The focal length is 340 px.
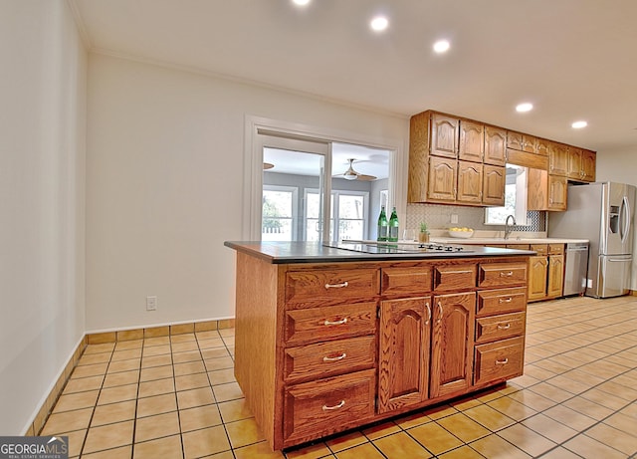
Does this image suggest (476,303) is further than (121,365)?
No

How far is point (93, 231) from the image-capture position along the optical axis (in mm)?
2713

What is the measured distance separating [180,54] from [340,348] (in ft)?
8.59

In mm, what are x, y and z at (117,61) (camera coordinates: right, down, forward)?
(-1635, -1371, 2766)

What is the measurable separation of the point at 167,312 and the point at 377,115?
307cm

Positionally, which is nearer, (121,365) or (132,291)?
(121,365)

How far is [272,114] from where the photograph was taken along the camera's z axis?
133 inches

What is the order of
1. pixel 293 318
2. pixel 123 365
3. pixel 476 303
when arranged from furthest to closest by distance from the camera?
pixel 123 365 > pixel 476 303 > pixel 293 318

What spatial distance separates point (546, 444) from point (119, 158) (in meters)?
3.34

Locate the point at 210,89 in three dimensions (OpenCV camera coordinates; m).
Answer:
(-0.99, -1.28, 3.10)

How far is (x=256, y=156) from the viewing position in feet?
10.9

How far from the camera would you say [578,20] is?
2164 mm

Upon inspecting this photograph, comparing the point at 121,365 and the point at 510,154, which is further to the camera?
the point at 510,154

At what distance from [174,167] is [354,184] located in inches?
252

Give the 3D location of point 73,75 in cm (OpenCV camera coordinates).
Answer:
(-162, -102, 224)

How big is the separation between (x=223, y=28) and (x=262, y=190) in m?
1.41

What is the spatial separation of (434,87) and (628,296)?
16.1 ft

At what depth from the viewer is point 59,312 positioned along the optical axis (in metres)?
2.01

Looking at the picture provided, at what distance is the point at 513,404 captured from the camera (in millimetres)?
1926

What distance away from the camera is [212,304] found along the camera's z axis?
317 centimetres

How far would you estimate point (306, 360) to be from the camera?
56.1 inches

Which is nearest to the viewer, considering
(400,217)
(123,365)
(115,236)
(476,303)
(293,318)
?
(293,318)

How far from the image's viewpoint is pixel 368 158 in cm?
643
